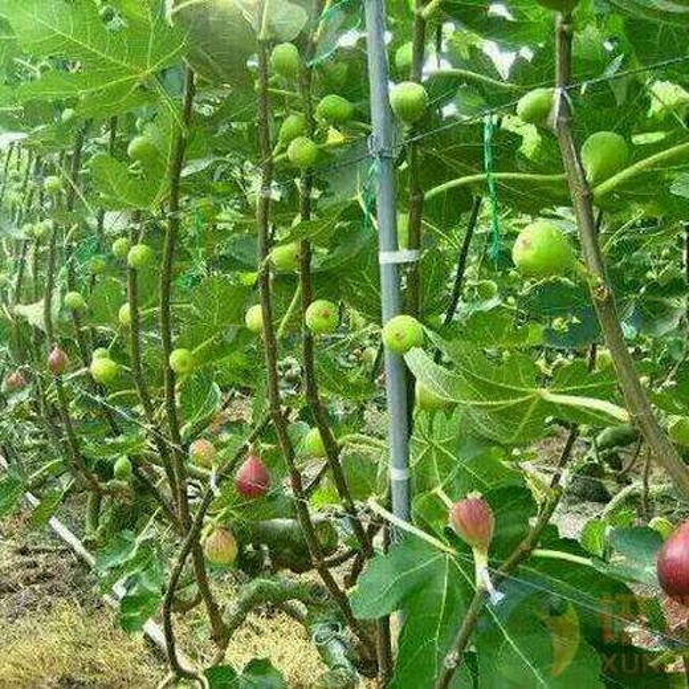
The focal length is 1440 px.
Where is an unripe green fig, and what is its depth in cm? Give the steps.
Pixel: (543, 251)
Endpoints: (517, 240), (574, 264)
Span in pixels = sqrt((574 - 517)^2 + (264 - 240)^2) = 62 px
Real span: about 4.9 cm
Depth = focal length * real span / span in pixels = 1440 * 4.9 / 62 = 113.8 cm
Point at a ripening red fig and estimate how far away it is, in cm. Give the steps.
Pixel: (473, 521)
Endpoints: (464, 498), (485, 551)
Span in pixels = sqrt((485 - 464)^2 + (551 - 498)^2) = 57 px
Real span: about 5.0 cm
Depth = focal length * real span / span in pixels = 1440 * 5.0 / 57 = 126.3 cm
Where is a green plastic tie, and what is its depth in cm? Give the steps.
Pixel: (492, 187)
Endpoints: (486, 115), (496, 260)
Span in pixels = sqrt((496 - 486)^2 + (260 - 115)^2) = 145 px
Real span: about 13.6 cm
Depth = focal length * real span / span in pixels = 1440 * 13.6 / 145 = 135.1 cm
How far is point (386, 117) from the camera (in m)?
1.428
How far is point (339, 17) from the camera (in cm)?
153.5
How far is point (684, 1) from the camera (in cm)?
112.5
